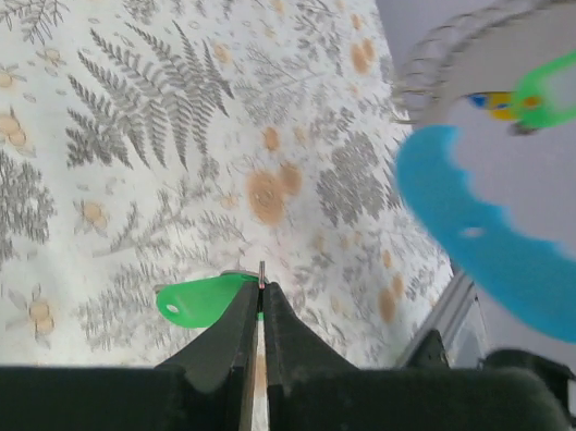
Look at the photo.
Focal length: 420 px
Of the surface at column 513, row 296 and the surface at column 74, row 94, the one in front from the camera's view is the surface at column 513, row 296.
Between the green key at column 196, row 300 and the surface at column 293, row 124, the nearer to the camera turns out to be the green key at column 196, row 300.
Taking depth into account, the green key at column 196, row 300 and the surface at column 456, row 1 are 0.643 meters apart.
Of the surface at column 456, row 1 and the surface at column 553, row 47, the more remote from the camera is the surface at column 456, row 1.
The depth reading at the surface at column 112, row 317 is 0.233 meters.
